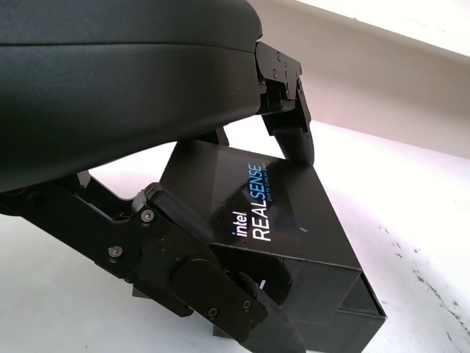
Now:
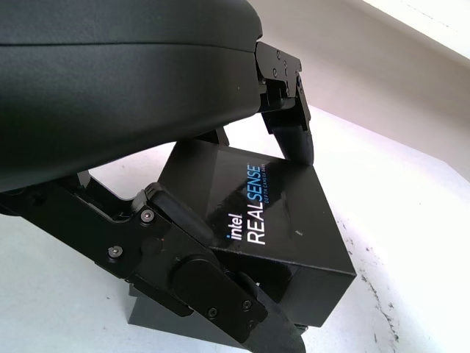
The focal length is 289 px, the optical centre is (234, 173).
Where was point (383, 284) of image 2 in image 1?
[441, 283]
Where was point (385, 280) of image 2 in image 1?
[442, 279]
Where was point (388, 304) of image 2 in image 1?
[452, 302]
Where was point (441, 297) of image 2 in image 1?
out of view
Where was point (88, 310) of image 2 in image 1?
[181, 330]
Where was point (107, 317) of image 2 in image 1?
[199, 335]
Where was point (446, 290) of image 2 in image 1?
out of view
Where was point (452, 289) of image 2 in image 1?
out of view
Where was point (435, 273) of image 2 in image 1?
out of view
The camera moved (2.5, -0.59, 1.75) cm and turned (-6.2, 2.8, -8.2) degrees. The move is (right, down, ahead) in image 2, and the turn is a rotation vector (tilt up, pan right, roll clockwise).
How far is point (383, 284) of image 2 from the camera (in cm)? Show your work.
Match in image 1: (441, 283)
Lens distortion: small
Corrected for the turn = (441, 283) rotated by (6.2, -2.8, 8.2) degrees = (399, 271)
Disparity in x = 399 - 383 = 16 px
Pixels from centre = 399 - 234 = 165 px
Depth = (focal length * move right - pixels from centre * move ahead) / disparity = (289 * 2.5 - 165 * 1.75) / 16 = (722.5 - 288.75) / 16 = 433.75 / 16 = 27.1 cm
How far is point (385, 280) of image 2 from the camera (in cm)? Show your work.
Match in image 1: (442, 279)
Lens distortion: small
Corrected for the turn = (442, 279) rotated by (6.2, -2.8, 8.2) degrees = (401, 267)
Disparity in x = 401 - 385 = 16 px
Pixels from centre = 401 - 234 = 167 px
Depth = (focal length * move right - pixels from centre * move ahead) / disparity = (289 * 2.5 - 167 * 1.75) / 16 = (722.5 - 292.25) / 16 = 430.25 / 16 = 26.9 cm
